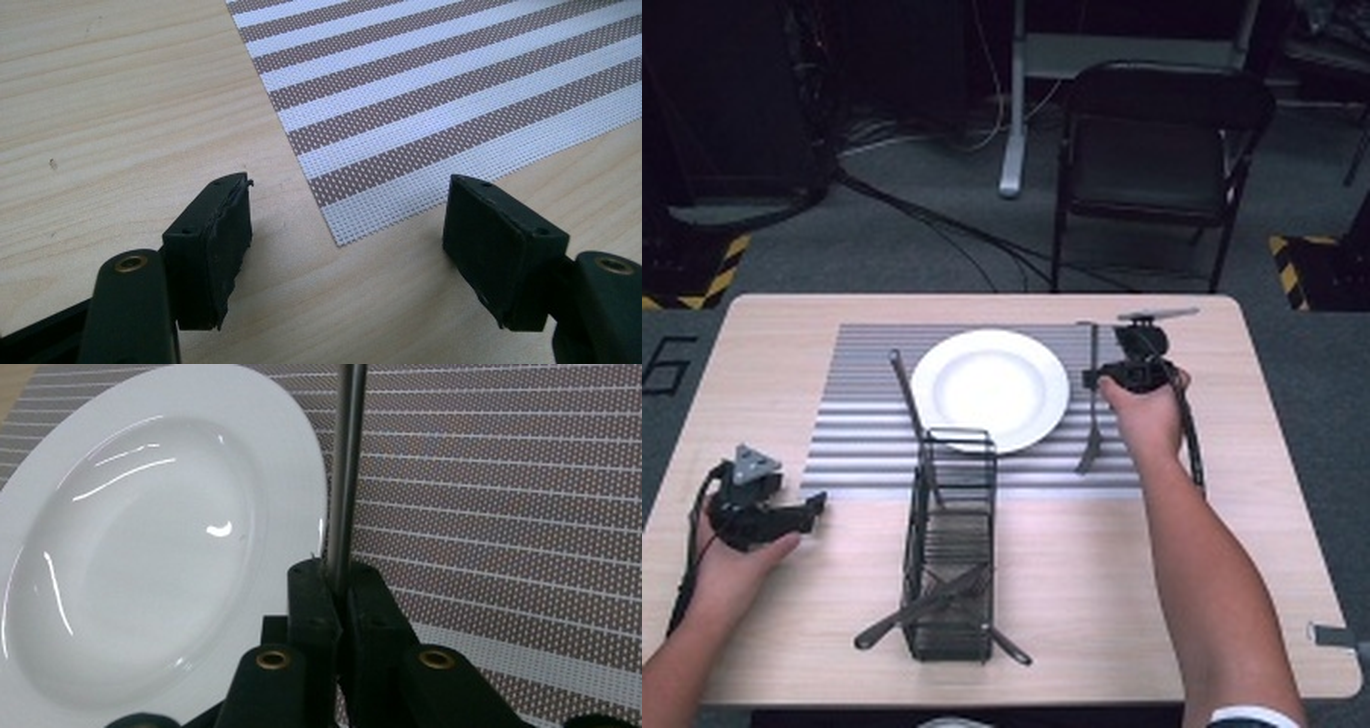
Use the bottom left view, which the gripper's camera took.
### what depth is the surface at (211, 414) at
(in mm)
212 mm

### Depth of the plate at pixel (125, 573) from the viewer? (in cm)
21.4 cm

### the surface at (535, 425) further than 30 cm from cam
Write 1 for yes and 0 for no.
0

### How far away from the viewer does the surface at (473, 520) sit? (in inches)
7.0 in

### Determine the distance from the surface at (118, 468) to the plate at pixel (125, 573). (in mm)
67 mm

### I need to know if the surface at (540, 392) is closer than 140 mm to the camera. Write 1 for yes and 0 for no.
0

